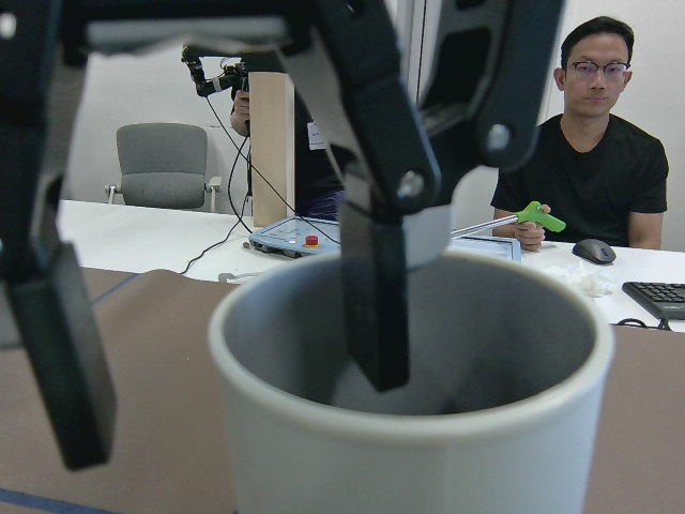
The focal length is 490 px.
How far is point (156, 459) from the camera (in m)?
0.393
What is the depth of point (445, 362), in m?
0.164
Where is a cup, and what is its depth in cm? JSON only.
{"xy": [486, 433], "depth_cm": 8.3}
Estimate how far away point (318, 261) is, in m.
0.156
